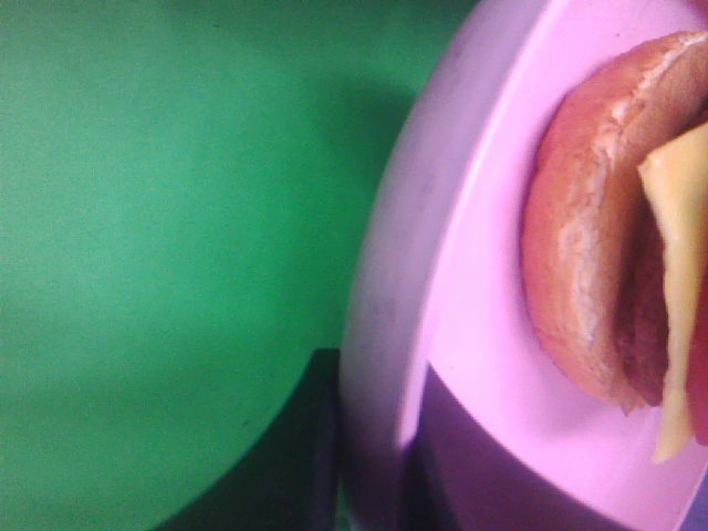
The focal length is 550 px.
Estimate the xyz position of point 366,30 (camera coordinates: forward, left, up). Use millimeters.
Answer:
(240, -5, 93)

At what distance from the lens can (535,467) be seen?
163 mm

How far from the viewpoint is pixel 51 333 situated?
0.570 ft

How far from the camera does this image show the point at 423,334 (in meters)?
0.084

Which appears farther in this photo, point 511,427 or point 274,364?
point 274,364

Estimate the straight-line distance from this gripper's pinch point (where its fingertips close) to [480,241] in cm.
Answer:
4.6

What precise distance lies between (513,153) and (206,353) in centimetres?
13.6

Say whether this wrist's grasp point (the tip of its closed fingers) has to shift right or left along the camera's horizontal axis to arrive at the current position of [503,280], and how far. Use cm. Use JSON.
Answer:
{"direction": "right", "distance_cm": 3.8}

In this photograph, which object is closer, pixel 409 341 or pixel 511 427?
pixel 409 341

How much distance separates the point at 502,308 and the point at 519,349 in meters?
0.015

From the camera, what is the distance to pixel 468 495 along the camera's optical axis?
2.57 inches

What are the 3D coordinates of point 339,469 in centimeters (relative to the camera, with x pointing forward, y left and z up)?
(9.6, 0.3, -3.9)

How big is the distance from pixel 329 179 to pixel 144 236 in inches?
3.20

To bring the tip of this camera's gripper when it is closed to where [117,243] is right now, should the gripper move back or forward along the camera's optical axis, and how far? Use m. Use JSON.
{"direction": "forward", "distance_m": 0.063}

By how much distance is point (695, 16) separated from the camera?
0.489 feet

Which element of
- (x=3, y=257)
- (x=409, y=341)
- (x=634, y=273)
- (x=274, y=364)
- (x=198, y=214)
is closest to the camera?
(x=409, y=341)

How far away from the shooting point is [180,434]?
8.09 inches

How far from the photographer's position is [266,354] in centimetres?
22.6

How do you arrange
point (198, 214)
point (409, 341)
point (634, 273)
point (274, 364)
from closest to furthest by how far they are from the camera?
point (409, 341) < point (634, 273) < point (198, 214) < point (274, 364)

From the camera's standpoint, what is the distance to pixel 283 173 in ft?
0.726

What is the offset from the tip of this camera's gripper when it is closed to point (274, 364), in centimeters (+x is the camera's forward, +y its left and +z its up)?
(10.9, 3.4, -1.8)

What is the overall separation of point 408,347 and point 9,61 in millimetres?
146

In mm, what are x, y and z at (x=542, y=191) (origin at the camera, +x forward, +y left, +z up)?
(138, -47, 13)

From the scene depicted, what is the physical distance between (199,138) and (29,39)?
57 millimetres

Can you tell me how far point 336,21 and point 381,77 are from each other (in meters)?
0.032

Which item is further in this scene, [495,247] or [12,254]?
[12,254]

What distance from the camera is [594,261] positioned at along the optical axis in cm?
13.2
